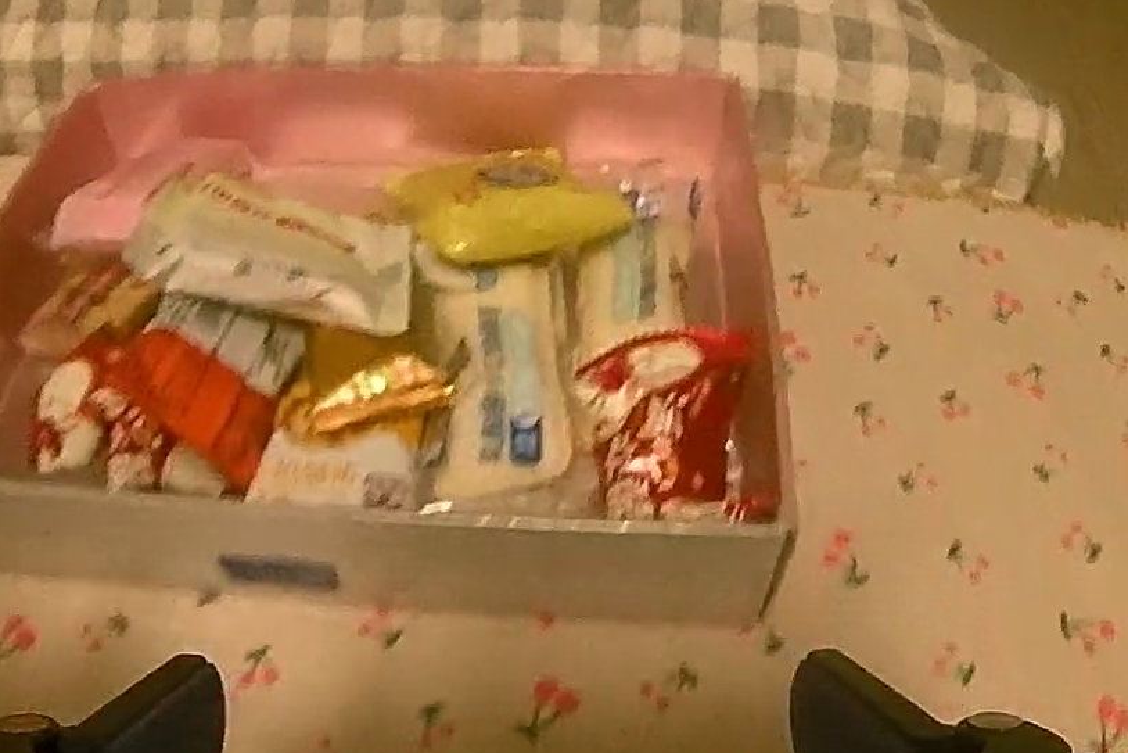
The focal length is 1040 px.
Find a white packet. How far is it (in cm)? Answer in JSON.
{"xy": [211, 235], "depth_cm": 29.6}
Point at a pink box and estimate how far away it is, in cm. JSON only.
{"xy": [618, 122], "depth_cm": 37.3}
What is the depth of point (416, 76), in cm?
36.9
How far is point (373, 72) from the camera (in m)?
0.370
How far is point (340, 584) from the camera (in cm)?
26.2
